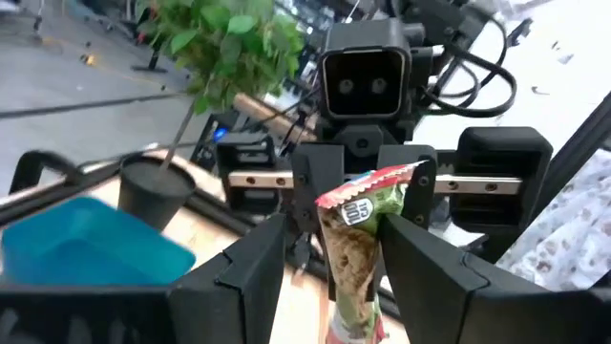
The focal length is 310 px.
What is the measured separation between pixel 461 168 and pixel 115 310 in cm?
18.6

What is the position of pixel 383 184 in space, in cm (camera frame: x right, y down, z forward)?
(2.6, 0.3, 10.5)

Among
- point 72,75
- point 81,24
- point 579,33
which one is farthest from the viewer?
point 81,24

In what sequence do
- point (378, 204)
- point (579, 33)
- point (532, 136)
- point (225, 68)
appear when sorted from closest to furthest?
1. point (378, 204)
2. point (532, 136)
3. point (225, 68)
4. point (579, 33)

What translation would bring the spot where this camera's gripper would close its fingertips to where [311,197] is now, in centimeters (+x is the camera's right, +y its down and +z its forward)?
(-0.8, -0.6, 6.7)

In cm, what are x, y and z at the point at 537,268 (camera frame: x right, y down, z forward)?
(169.0, 68.5, 225.4)

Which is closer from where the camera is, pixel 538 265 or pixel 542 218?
pixel 538 265

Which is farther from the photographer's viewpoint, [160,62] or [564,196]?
[160,62]

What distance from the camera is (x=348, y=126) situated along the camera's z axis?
19.4 centimetres

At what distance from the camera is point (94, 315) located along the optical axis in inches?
1.37

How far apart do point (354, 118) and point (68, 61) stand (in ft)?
12.943

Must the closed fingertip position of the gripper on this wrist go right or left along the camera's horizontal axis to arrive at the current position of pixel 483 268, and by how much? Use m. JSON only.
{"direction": "right", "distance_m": 0.028}

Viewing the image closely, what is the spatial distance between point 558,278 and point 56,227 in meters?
2.684

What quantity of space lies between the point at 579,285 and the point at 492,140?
2472mm

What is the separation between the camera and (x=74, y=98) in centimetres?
252.0

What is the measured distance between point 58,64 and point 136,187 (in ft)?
11.203

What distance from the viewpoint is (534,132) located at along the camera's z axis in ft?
0.550

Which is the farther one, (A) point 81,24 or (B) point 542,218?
(A) point 81,24

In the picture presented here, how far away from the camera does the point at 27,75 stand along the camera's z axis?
245.7cm

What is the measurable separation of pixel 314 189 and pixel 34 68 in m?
3.503

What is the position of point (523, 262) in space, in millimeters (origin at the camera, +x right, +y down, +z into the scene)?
(1697, 685, 2404)

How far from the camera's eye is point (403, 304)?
8.7 centimetres

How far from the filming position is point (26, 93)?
7.301ft

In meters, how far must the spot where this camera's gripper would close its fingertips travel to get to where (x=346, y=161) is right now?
0.078

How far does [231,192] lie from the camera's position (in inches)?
8.01

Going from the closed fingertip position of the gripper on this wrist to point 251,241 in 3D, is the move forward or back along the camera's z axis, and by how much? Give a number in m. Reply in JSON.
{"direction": "back", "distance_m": 0.028}

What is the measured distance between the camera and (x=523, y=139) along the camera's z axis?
16.2 cm
